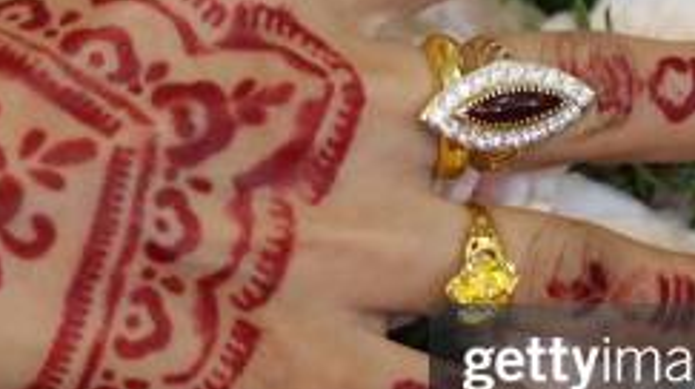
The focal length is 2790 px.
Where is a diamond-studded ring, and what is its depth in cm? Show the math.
Position in the image: (496, 104)
Endpoints: (424, 107), (593, 104)
Span in the image = √((593 - 424)² + (107 - 104)²) = 169 px
True span ≈ 2.7 cm
Depth = focal length × true span / span in the image = 2790 × 2.7 / 169 = 44.6 cm
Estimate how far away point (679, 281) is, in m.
0.441
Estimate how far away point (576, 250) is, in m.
0.441
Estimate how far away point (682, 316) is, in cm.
43.9
